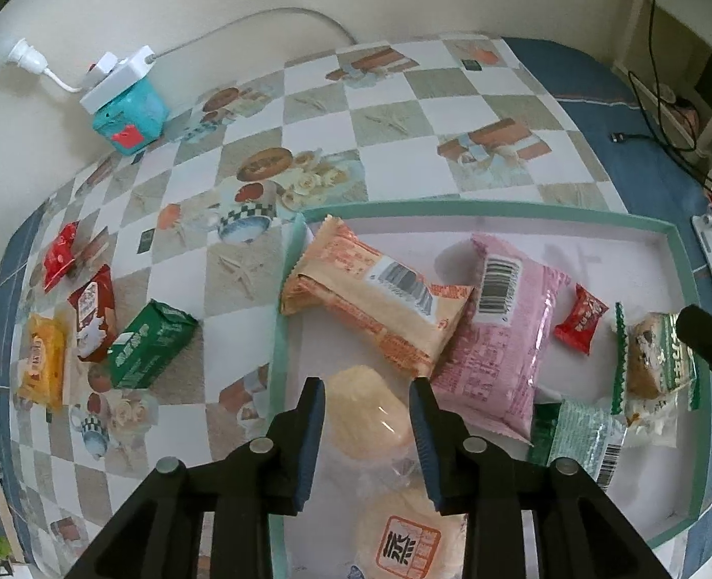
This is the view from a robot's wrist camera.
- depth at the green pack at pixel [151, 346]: 16.6 centimetres.
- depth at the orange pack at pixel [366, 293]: 14.8 centimetres.
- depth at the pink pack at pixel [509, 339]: 13.2 centimetres.
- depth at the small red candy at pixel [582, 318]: 15.2 centimetres.
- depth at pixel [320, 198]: 22.8 centimetres.
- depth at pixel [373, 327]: 14.6 centimetres.
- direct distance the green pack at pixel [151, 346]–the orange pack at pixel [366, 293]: 14.0 centimetres.
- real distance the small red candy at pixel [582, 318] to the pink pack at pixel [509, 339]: 6.7 centimetres.
